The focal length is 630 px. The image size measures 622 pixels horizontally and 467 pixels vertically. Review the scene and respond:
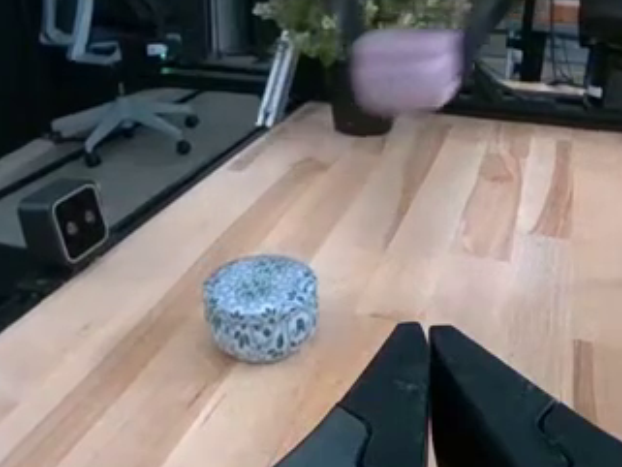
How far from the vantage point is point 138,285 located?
1.394 ft

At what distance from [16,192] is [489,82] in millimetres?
2515

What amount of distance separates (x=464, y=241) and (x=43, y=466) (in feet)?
1.02

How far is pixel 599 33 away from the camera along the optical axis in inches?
25.71

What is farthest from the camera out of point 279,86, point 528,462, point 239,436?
point 279,86

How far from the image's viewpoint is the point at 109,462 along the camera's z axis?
294 mm

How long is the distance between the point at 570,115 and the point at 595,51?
2.92 inches

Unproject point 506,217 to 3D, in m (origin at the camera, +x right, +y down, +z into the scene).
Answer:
(0.159, -0.013, 0.501)

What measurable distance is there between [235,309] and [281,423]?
63 mm

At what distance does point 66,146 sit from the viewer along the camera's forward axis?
330.1 centimetres

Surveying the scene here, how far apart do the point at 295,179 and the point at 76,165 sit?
2715 millimetres

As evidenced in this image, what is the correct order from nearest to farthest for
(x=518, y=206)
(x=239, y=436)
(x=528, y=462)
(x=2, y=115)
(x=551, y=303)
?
1. (x=528, y=462)
2. (x=239, y=436)
3. (x=551, y=303)
4. (x=518, y=206)
5. (x=2, y=115)

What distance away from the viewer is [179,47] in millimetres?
883

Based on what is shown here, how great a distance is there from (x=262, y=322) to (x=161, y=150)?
301.9cm

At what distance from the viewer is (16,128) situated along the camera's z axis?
124.19 inches

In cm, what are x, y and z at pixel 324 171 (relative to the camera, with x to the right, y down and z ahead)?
(1.4, -5.8, 59.8)

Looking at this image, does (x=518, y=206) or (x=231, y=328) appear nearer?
(x=231, y=328)

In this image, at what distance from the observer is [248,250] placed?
46.5 centimetres

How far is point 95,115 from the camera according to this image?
138.65 inches

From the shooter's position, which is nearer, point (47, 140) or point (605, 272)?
point (605, 272)

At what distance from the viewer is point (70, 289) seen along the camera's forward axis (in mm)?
424

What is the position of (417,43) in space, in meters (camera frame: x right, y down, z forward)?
(0.063, -0.111, 0.370)
